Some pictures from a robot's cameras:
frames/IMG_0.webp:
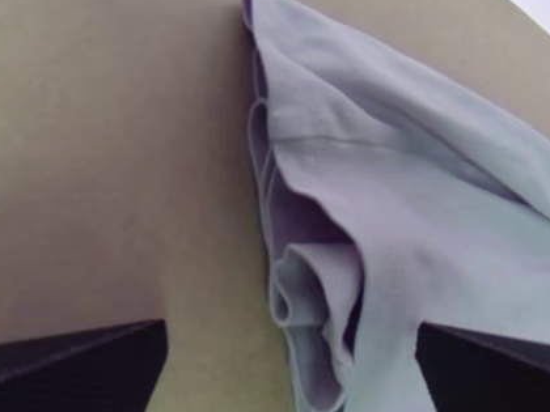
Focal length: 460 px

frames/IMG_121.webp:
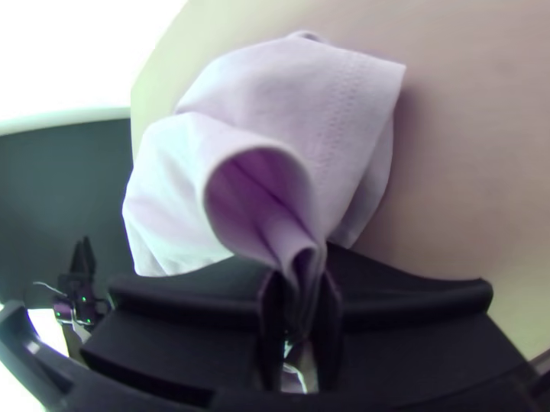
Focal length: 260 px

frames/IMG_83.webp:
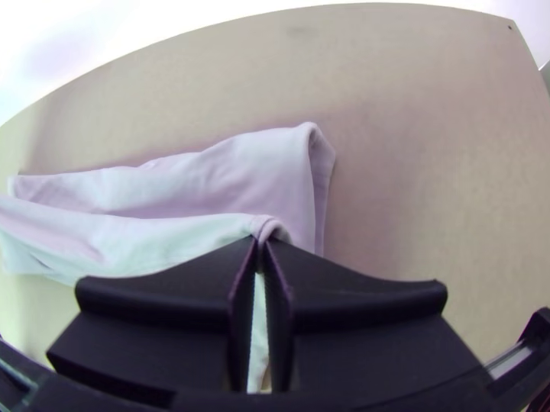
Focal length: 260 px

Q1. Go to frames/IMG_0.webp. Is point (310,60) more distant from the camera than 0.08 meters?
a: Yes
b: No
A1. a

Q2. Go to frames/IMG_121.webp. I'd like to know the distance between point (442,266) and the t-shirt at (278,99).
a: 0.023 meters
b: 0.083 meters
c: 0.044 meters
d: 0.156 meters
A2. b

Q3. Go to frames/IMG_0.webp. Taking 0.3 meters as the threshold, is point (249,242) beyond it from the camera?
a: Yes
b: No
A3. b

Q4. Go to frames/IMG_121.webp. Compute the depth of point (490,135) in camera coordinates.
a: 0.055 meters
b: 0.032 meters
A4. a

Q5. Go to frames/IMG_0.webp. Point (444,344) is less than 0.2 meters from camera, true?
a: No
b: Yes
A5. b

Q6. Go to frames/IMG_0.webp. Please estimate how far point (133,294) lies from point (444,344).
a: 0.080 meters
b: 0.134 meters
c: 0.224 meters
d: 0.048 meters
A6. a

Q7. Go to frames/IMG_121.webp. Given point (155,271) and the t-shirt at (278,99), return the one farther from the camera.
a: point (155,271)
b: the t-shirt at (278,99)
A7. a

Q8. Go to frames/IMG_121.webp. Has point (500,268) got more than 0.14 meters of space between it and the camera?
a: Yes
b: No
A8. b

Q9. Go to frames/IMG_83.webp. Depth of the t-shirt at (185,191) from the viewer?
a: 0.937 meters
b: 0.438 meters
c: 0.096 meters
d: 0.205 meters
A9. d

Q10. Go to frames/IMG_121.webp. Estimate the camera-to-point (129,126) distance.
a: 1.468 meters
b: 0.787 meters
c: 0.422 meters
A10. a

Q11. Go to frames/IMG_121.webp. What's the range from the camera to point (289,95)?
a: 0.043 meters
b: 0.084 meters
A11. b

